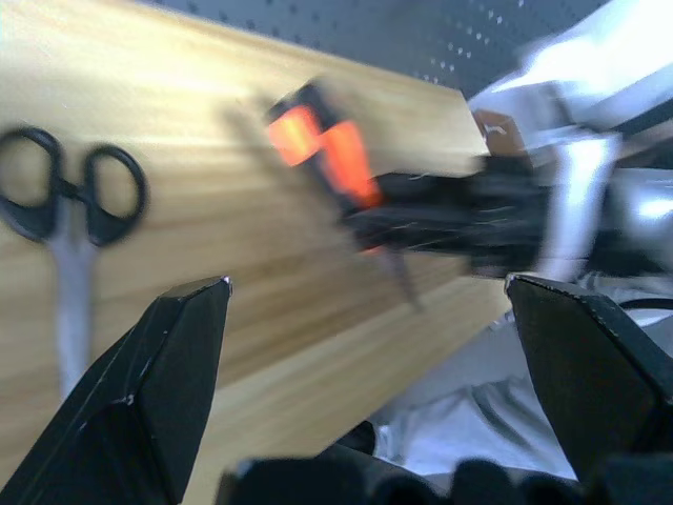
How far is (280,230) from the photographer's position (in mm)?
286

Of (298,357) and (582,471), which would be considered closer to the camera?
(582,471)

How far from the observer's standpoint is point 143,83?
25.6 cm

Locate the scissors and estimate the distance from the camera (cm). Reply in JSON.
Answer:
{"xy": [69, 211], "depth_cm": 19.7}

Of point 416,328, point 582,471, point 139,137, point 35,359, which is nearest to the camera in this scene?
point 582,471

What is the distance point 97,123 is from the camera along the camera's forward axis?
0.229 metres

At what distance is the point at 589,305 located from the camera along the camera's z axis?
7.7 centimetres

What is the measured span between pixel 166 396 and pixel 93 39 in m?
0.259

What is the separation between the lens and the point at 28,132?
0.642ft

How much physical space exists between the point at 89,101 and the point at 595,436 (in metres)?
0.271

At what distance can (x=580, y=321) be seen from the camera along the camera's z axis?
78 millimetres

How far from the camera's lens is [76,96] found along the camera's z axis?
226mm

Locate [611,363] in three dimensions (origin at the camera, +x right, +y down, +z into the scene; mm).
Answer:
(46, 19, 69)

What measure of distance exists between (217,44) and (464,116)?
34.8 centimetres

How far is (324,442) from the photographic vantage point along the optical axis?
9.98 inches

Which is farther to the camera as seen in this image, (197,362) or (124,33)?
(124,33)

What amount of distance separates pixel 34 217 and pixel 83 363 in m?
0.070

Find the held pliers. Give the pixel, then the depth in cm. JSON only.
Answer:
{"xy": [325, 146], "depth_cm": 24.6}

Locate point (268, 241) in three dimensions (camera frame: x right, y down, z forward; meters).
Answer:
(-0.045, -0.009, 0.277)
